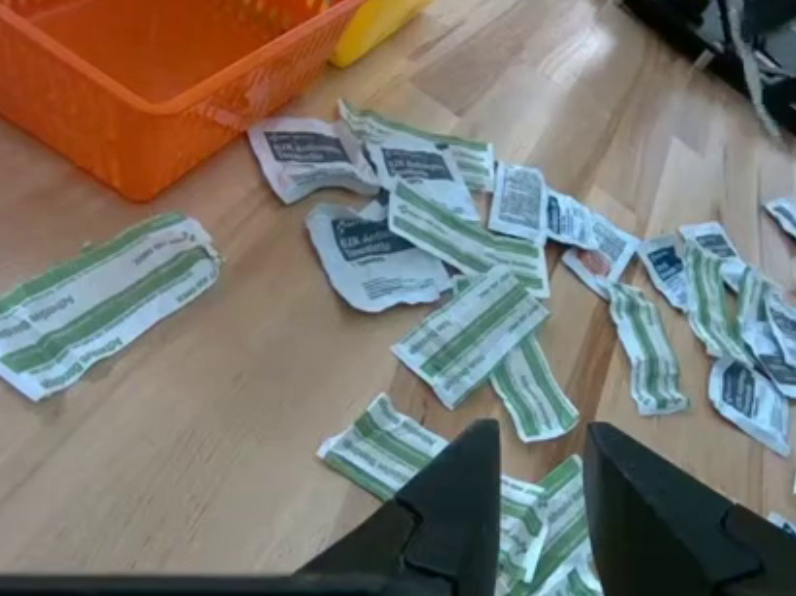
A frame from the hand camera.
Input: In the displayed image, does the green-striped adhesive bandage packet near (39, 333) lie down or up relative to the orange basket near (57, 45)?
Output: Down.
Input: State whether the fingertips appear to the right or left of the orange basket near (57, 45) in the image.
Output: Right.
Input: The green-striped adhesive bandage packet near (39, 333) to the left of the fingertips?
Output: Yes.
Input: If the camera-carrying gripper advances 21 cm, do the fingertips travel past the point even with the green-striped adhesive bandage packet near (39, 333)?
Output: Yes.
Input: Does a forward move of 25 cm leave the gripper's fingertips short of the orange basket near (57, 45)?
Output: No.
